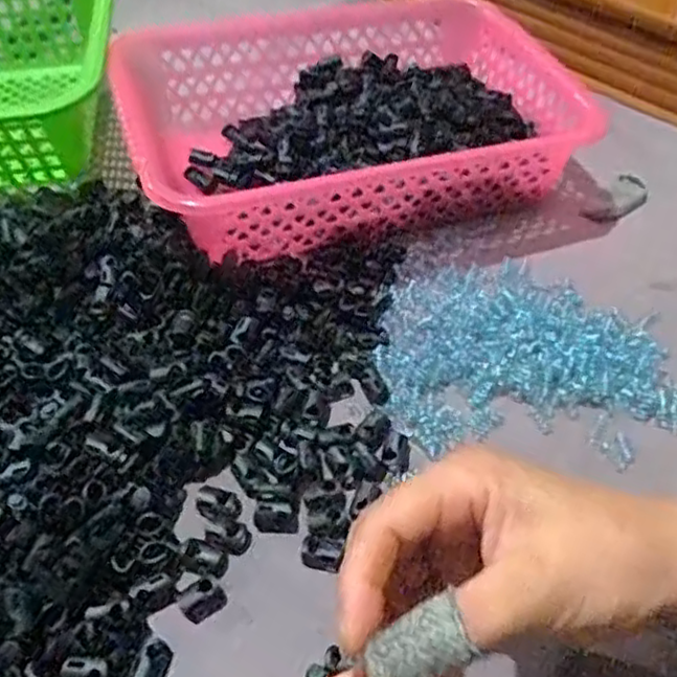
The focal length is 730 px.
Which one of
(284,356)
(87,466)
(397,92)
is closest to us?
(87,466)

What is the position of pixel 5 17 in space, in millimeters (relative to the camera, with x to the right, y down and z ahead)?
(-282, -272, 619)

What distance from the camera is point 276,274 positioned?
0.458 meters

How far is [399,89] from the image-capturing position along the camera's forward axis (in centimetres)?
54.8

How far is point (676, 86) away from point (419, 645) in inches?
51.49

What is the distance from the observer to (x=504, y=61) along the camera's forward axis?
0.580 m

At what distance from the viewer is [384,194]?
461mm

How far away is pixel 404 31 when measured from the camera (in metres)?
0.598

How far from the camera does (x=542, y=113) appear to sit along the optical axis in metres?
0.528

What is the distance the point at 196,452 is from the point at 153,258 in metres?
0.137

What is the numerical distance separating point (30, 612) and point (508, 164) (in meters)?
0.371

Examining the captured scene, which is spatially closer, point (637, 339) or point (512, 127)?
point (637, 339)

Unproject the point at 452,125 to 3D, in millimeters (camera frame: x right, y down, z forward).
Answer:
(80, -149, 505)

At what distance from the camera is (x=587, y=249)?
0.498 m

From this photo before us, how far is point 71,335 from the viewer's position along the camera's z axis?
0.428 metres

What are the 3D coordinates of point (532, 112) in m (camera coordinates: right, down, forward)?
(0.145, -0.169, 0.540)

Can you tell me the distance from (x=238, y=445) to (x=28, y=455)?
0.342ft

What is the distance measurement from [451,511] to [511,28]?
0.449 m

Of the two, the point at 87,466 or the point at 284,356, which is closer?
the point at 87,466

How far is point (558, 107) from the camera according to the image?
514mm

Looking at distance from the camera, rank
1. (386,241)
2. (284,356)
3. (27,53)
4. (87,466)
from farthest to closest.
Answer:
(27,53) > (386,241) > (284,356) > (87,466)

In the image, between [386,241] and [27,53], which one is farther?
[27,53]

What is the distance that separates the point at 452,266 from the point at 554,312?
73mm
